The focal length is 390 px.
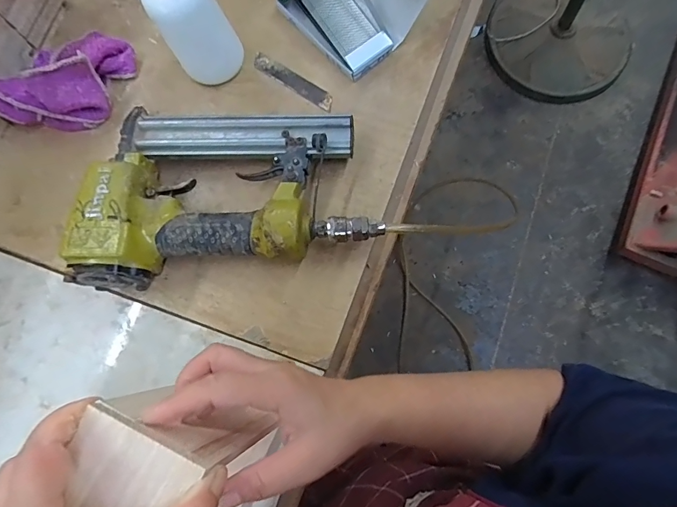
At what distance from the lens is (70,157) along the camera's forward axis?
1.406 ft

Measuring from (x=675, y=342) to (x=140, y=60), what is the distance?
3.871ft

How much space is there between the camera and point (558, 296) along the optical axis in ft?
3.13

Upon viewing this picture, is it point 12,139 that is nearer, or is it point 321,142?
point 321,142

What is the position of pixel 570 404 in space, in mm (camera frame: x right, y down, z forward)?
(171, 111, 274)

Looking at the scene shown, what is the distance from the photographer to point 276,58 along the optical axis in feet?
1.39

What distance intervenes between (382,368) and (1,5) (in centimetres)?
88.1

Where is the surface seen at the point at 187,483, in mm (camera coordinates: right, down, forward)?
(-75, 116, 207)

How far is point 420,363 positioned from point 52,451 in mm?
869

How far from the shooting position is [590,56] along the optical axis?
107.2cm

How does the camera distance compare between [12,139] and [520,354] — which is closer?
[12,139]

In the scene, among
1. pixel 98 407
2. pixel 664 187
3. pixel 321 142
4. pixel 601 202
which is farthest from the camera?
pixel 601 202

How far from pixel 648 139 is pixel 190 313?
123.3 cm

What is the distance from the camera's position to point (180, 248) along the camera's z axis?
34.6 cm

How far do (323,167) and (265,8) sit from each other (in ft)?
0.65

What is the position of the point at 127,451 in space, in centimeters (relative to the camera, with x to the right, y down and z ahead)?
(-10.8, 10.2, 21.5)

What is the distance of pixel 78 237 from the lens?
33.5cm

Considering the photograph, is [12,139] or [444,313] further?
[444,313]

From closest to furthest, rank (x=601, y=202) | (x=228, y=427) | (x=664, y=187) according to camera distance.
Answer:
(x=228, y=427) → (x=664, y=187) → (x=601, y=202)

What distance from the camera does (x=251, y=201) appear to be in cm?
39.1

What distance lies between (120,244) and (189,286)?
0.07 meters

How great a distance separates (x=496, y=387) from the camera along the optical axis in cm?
28.7

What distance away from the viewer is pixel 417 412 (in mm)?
261
